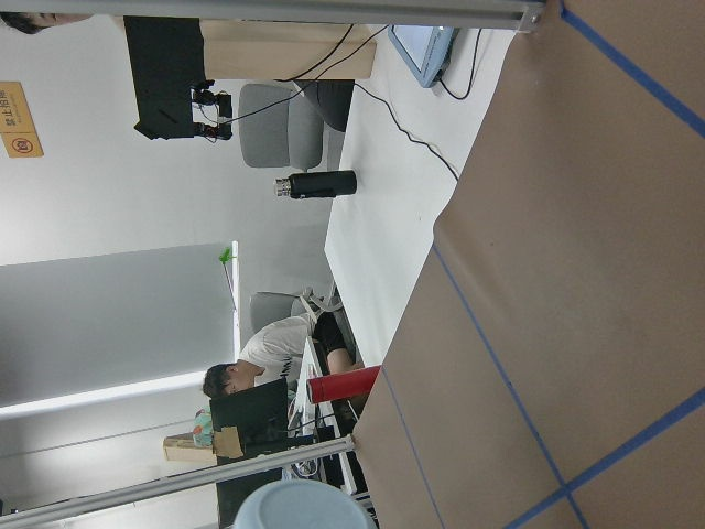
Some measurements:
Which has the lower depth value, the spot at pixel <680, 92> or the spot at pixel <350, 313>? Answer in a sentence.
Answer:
The spot at pixel <680, 92> sits closer.
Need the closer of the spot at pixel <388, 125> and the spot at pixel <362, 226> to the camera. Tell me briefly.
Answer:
The spot at pixel <388, 125>, I think.
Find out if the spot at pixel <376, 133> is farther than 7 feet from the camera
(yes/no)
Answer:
No.
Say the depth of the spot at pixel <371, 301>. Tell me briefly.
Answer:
Approximately 4.7 feet.
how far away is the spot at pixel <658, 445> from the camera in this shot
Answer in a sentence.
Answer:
I'd say 1.5 feet.
